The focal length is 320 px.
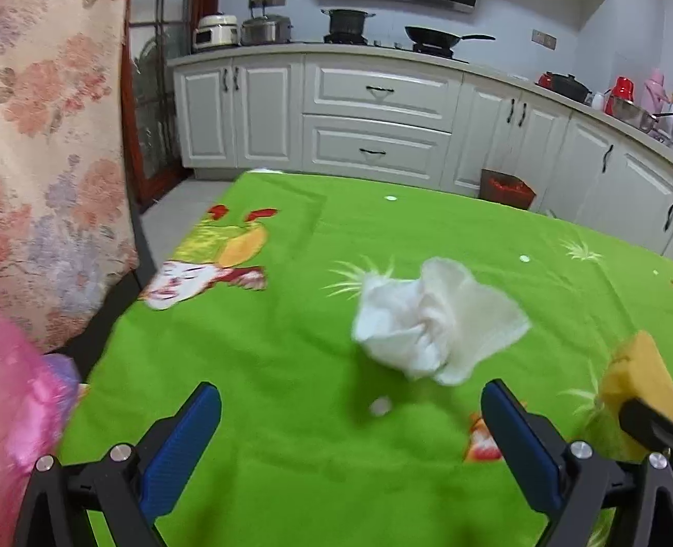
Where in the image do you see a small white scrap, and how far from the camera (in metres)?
(380,406), 0.152 metres

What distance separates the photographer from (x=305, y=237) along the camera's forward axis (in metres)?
0.266

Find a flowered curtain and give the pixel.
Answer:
(28,136)

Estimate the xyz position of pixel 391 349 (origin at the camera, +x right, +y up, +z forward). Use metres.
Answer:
(0.025, -0.035, 0.143)

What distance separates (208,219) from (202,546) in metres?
0.264

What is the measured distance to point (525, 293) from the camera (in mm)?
223

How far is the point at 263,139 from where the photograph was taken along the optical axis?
1.557 meters

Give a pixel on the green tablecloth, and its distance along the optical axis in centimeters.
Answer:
(302, 499), 11.5 centimeters

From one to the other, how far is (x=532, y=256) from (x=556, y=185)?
4.747 feet

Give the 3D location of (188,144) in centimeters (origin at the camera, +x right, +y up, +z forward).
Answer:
(-87.1, 76.7, 162.5)

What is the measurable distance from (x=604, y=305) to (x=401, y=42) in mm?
1859

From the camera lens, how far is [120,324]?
0.183 meters

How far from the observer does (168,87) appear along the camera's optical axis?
5.044ft

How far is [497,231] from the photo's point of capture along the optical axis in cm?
29.4

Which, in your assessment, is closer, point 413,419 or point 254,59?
point 413,419

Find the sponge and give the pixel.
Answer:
(638, 394)

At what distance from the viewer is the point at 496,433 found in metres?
0.088

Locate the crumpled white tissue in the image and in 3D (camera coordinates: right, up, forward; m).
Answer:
(436, 312), at (0.046, -0.017, 0.141)

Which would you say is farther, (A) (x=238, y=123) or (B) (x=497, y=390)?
(A) (x=238, y=123)

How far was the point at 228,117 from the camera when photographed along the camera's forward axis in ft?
4.903

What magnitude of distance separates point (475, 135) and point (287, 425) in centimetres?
157.1
